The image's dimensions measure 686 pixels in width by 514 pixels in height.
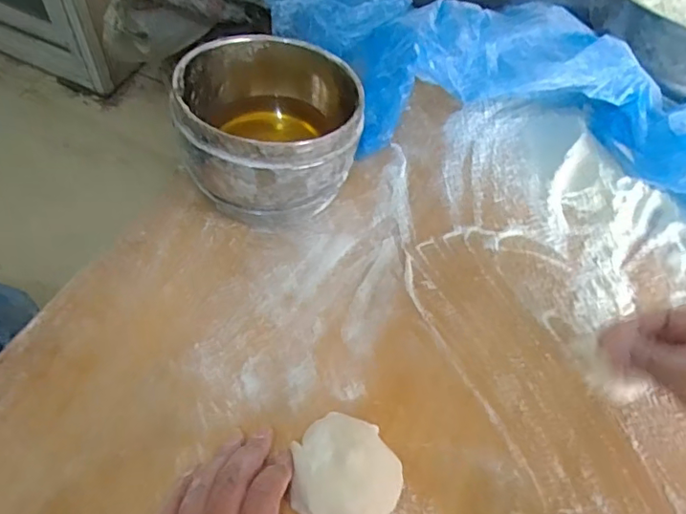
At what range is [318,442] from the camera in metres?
0.388

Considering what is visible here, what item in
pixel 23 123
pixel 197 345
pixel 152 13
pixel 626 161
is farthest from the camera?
pixel 23 123

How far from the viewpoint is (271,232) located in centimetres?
50.8

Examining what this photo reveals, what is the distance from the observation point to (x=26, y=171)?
2.931 ft

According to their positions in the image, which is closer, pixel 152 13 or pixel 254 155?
pixel 254 155

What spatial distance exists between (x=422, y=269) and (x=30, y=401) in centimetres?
32.9

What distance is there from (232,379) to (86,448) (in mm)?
114

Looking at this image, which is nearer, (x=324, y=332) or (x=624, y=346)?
(x=624, y=346)

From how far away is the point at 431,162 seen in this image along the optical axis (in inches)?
22.44

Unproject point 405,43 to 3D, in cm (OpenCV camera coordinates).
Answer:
(5.4, -18.6, 49.5)

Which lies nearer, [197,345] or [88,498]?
[88,498]

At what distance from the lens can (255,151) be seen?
0.419 m

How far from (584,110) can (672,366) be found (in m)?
0.321

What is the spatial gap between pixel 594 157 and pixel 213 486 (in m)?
0.465

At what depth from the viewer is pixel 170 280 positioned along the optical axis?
47.6 cm

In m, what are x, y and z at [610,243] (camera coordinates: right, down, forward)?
(0.245, -0.013, 0.530)

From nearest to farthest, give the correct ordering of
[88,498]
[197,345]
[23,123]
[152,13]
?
[88,498] → [197,345] → [152,13] → [23,123]

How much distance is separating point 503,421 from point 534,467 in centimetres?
3.7

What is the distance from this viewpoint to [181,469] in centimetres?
39.8

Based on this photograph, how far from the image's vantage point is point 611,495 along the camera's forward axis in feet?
1.343

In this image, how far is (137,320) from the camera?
45.5cm

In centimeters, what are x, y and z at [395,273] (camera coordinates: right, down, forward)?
(4.5, 1.5, 49.5)

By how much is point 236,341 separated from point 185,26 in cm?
54.3
